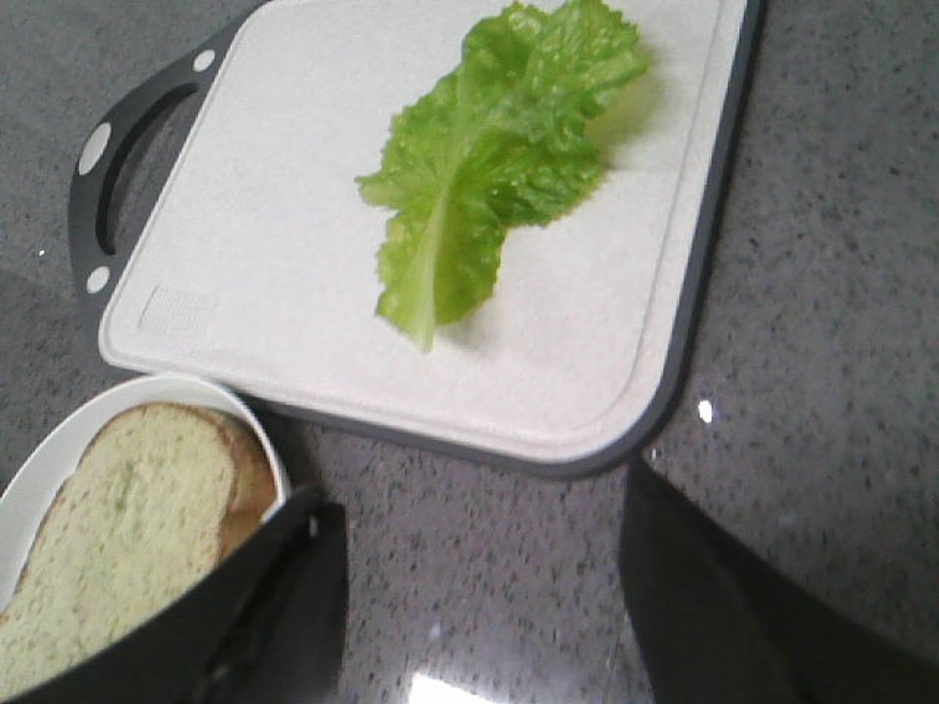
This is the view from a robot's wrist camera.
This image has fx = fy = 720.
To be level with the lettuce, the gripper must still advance 20.7 cm.
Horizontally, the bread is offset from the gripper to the left.
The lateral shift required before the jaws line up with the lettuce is 0.6 cm to the right.
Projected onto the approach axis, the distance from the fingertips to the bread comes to 15.6 cm.
